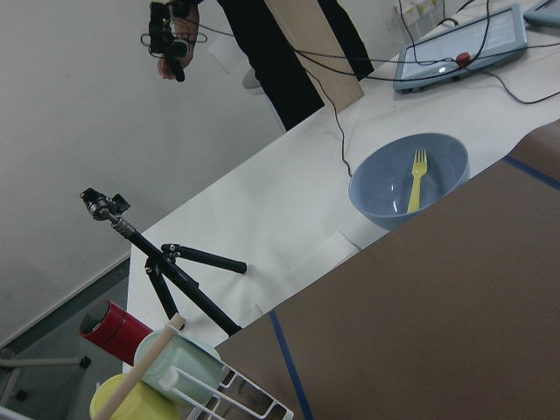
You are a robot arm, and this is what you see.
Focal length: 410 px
Q1. Which is the more distant of the surface at (494, 206) and the surface at (143, 158)?
A1. the surface at (143, 158)

Q2. Which is farther away in this picture, the surface at (240, 30) or the surface at (34, 125)?
A2. the surface at (34, 125)

Q3. Which sits further from the lens, the surface at (86, 178) or the surface at (332, 53)?
A3. the surface at (86, 178)

Q4. is the camera less than 0.8 metres away from the surface at (158, 234)
A4. no

Q5. Between the surface at (86, 178) and the surface at (158, 234), how far is it in m?
A5. 1.3 metres

